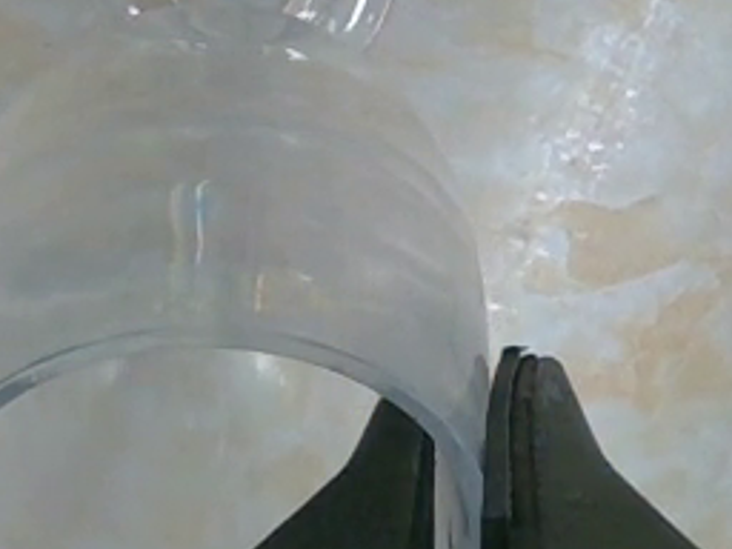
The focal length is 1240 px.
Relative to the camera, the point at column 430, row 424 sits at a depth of 121 millimetres.
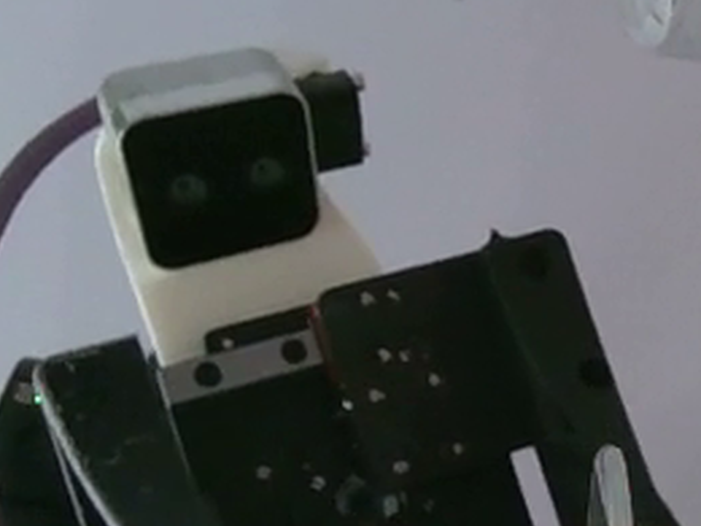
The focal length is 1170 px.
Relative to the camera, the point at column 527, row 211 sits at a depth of 856 millimetres.
